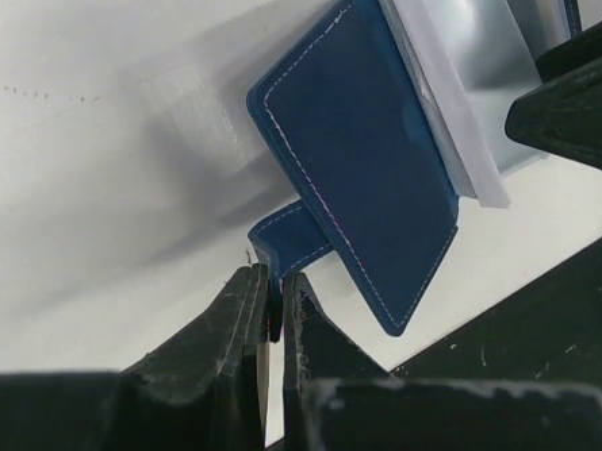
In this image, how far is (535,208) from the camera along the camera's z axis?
0.26 metres

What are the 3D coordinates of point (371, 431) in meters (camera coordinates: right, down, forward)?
(0.004, 0.013, 0.033)

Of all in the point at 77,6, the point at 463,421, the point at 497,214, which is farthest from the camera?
the point at 497,214

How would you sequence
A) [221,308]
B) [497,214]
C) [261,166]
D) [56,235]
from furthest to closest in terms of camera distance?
[497,214] > [261,166] > [56,235] > [221,308]

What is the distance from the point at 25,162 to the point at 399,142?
0.398ft

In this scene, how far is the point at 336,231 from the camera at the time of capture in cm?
17.5

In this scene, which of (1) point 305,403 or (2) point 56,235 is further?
(2) point 56,235

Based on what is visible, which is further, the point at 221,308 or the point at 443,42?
the point at 443,42

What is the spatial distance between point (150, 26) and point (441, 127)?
4.05 inches

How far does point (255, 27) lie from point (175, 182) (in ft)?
0.19

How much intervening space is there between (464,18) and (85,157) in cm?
13.4

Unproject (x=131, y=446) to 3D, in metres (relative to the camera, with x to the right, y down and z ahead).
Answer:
(-0.012, 0.016, 0.038)

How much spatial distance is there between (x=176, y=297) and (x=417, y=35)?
0.12 metres

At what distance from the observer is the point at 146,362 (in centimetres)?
8.3

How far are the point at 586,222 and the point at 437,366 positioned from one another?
111mm

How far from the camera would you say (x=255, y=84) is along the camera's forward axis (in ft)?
0.55

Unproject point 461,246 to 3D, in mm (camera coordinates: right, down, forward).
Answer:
(75, 10, 250)

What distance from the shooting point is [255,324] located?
102mm

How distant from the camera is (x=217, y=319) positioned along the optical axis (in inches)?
4.03

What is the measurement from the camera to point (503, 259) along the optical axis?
0.876ft

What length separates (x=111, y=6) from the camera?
0.15 meters

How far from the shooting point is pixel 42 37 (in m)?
0.15
